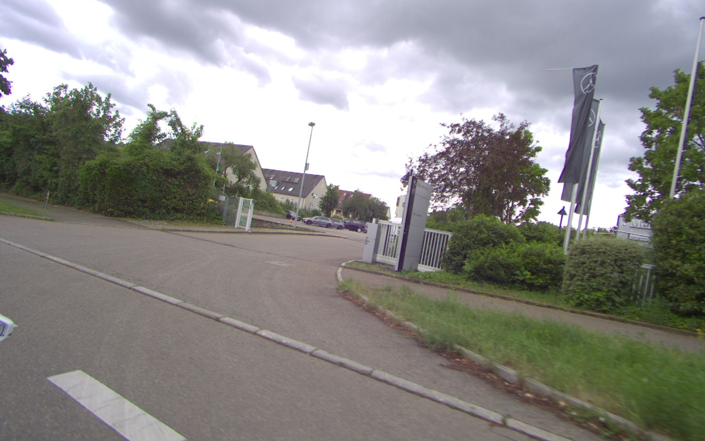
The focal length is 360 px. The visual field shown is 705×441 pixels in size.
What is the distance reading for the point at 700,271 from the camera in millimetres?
7720

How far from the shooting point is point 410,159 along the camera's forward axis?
1482 centimetres

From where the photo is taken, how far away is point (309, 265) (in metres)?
12.1

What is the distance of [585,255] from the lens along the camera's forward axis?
9016mm

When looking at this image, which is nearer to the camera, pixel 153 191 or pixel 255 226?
pixel 153 191

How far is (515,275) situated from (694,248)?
3926 mm

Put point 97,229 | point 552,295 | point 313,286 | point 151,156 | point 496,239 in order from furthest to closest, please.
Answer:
point 151,156, point 97,229, point 496,239, point 552,295, point 313,286

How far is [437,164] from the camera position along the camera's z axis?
48.4 feet

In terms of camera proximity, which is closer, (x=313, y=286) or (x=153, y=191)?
(x=313, y=286)

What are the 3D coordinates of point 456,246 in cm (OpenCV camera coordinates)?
(329, 48, 1168)

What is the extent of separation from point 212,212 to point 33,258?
16.3 meters

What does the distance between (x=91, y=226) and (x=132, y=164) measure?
17.3 feet

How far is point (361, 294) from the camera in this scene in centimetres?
723

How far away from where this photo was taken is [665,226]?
331 inches

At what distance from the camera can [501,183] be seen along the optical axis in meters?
13.6

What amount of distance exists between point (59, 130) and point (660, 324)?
2745cm

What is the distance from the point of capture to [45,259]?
25.7ft

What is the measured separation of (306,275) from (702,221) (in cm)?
1000

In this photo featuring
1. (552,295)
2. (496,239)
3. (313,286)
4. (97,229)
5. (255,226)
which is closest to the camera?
(313,286)

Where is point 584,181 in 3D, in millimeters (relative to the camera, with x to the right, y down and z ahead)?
(9995, -2025, 15694)

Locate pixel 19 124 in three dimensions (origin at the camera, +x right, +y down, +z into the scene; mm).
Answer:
(-23318, -7089, 25264)

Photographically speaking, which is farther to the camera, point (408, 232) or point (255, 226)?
point (255, 226)

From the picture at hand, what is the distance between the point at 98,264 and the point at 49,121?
73.3ft
